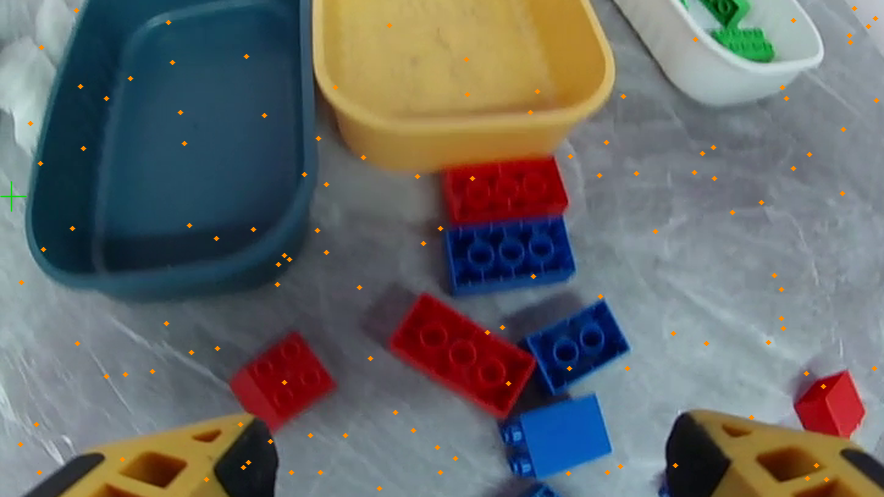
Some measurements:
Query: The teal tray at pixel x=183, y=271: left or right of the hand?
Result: left
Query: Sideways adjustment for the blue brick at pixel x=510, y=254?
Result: right by 0.017 metres
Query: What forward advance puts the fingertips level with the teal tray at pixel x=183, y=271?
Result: 0.090 metres
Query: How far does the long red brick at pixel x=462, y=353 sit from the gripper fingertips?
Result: 0.147 metres
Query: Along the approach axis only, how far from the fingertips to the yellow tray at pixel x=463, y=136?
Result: 0.176 metres
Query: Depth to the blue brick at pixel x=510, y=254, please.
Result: 0.266 metres
